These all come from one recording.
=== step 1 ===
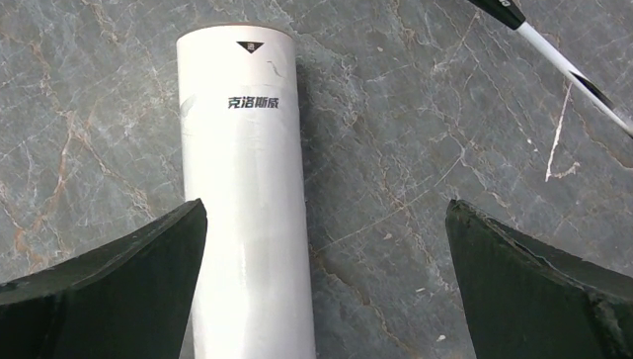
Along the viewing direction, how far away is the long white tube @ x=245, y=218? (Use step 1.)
~21.4 centimeters
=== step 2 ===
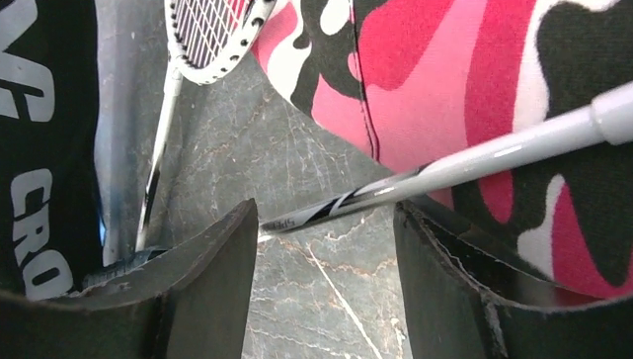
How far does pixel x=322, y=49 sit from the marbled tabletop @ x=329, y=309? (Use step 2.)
~11.2 centimeters
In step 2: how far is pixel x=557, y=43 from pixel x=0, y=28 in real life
~34.3 centimeters
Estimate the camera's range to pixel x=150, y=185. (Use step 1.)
~27.5 centimeters
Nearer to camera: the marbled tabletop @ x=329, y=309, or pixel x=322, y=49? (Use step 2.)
pixel x=322, y=49
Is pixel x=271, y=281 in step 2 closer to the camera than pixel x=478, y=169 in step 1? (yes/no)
yes
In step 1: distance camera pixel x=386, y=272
~27.3 centimeters
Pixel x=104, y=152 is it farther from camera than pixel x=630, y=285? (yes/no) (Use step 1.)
yes
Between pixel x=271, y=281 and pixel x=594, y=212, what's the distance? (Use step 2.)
~17.4 centimeters
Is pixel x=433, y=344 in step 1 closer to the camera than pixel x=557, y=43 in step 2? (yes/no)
no
